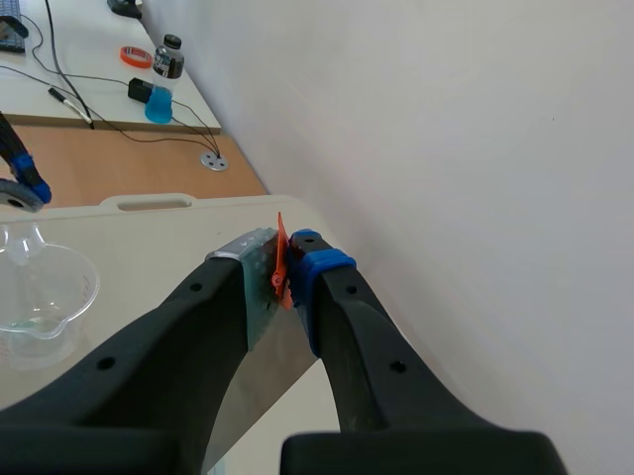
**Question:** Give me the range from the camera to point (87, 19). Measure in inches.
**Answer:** 47.9

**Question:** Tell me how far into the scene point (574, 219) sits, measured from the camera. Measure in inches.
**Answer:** 20.5

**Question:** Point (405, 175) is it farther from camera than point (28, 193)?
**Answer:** yes

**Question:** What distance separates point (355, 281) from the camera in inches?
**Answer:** 3.8

